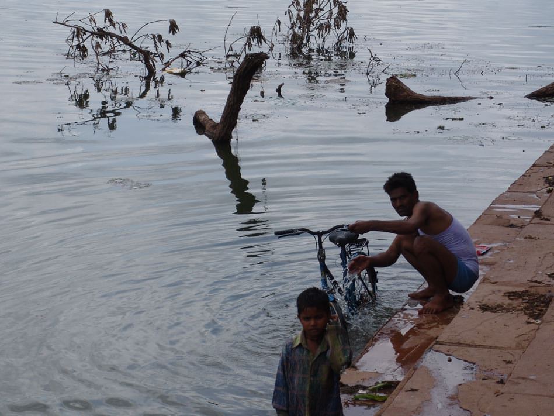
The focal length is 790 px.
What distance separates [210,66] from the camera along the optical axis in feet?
67.2

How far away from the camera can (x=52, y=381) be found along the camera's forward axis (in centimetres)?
558

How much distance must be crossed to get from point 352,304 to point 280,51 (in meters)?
18.1

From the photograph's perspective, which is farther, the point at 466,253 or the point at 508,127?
the point at 508,127

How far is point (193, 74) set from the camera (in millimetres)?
19796

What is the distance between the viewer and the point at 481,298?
18.7ft

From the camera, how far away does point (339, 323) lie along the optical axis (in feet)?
13.1

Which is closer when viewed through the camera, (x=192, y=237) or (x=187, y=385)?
(x=187, y=385)

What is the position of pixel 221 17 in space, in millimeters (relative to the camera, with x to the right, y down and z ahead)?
(-2229, -7585, 31390)

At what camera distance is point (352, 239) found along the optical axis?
548cm

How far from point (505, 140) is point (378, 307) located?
6997mm

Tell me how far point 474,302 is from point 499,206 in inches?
110

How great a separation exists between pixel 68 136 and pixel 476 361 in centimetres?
984

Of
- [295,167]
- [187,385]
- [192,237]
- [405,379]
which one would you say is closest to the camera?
[405,379]

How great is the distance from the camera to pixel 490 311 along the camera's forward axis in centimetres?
546

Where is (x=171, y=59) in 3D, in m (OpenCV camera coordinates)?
(-2.85, -4.01, 21.23)

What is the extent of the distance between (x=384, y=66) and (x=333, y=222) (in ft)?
41.2

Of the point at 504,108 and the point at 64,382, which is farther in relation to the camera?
the point at 504,108

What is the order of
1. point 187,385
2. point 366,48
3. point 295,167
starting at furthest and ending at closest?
1. point 366,48
2. point 295,167
3. point 187,385

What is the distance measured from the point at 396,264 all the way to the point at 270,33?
770 inches

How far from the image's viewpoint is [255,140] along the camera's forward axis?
13.0m

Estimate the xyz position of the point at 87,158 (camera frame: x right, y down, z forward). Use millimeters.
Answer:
(-2839, -746, 11804)

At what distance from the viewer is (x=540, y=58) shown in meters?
22.0
